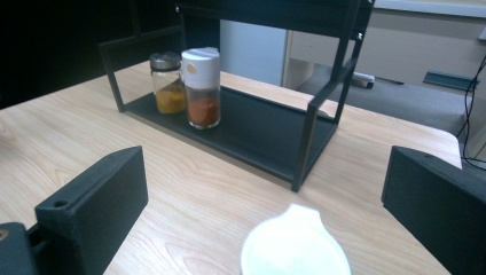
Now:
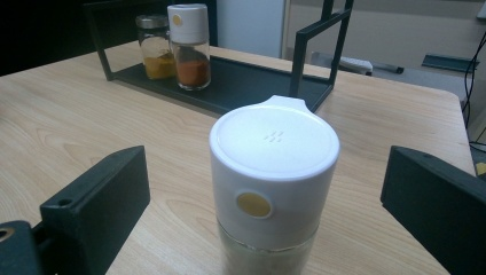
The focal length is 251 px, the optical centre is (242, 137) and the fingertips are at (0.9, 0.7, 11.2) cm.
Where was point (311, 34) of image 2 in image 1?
[320, 103]
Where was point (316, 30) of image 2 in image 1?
[325, 95]
